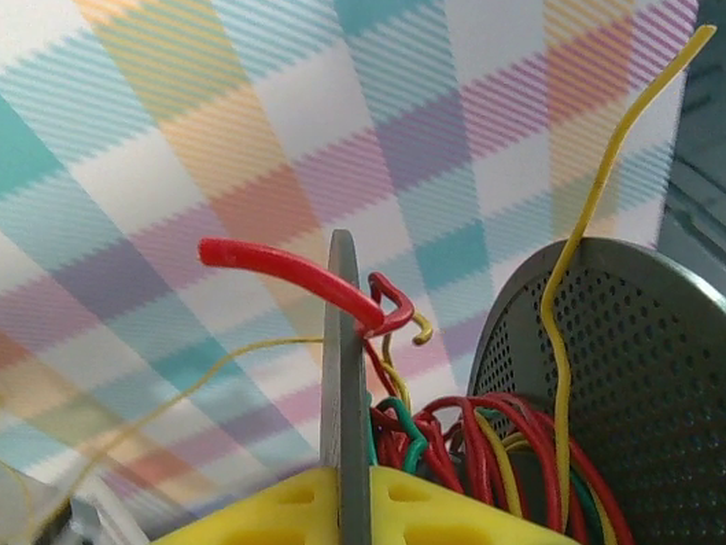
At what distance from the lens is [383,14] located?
44.8 cm

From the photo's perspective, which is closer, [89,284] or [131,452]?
[89,284]

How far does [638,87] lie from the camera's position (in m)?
0.569

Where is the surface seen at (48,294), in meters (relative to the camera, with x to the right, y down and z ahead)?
(-0.319, 0.022, 0.535)

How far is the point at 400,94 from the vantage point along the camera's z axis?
501 millimetres

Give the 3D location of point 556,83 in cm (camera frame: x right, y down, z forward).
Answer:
(19.0, -18.6, 53.8)

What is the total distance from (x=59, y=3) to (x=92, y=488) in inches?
23.14

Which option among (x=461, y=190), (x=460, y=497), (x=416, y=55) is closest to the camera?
(x=460, y=497)

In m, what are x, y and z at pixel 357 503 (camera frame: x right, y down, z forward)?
(-0.001, 0.028, 0.065)

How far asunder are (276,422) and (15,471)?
0.359 m

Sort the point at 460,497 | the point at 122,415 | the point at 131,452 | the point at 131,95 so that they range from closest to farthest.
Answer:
the point at 460,497 → the point at 131,95 → the point at 122,415 → the point at 131,452

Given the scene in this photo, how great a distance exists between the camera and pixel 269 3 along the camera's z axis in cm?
41.8

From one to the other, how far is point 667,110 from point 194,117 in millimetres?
499

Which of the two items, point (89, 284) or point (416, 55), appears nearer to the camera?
point (416, 55)

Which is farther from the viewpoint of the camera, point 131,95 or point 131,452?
point 131,452

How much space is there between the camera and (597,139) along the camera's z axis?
603 mm

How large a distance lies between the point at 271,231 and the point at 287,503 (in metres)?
0.503

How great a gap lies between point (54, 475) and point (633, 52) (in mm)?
890

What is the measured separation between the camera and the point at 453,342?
0.796 meters

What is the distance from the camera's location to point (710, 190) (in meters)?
3.154

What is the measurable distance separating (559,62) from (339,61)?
21.6cm

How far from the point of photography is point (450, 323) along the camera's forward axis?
0.762 metres

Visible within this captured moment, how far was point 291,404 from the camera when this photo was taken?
0.790 m
